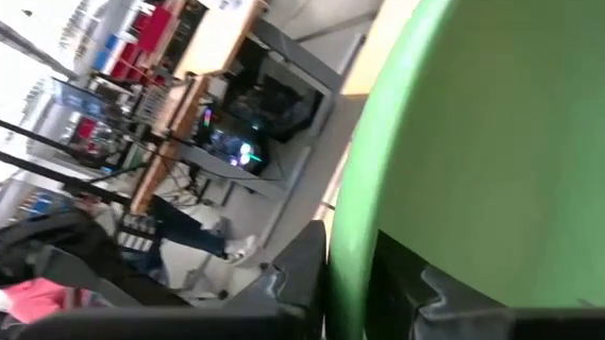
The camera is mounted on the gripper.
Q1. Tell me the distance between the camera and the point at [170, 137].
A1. 1.81m

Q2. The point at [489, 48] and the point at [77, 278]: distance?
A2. 0.45m

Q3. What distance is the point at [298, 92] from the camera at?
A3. 2.42m

